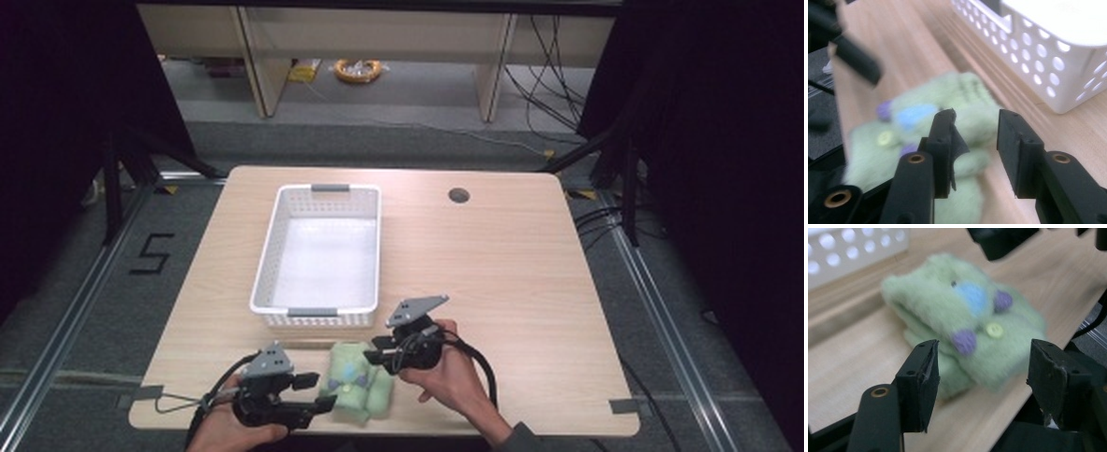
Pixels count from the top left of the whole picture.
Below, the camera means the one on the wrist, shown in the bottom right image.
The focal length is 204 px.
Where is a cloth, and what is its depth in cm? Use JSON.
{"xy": [967, 335], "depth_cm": 12.1}
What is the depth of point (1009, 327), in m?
0.133
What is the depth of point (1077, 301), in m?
0.244
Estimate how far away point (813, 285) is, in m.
0.147
